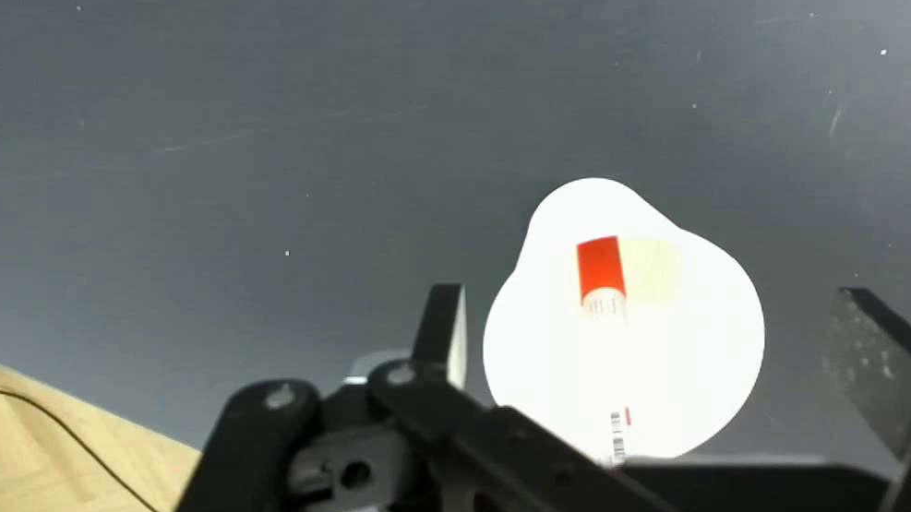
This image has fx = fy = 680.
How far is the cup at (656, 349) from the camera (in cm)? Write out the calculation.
Physical size ≈ 8.9 cm
Opposite edges: (515, 268), (745, 400)
Size in the image = sqrt((745 - 515)^2 + (400 - 268)^2) = 265 px
Distance = focal length * physical size / size in the image = 680 * 8.9 / 265 = 22.8 cm
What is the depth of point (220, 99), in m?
0.299
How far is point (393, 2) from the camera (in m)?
0.285
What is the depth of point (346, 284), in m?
0.329
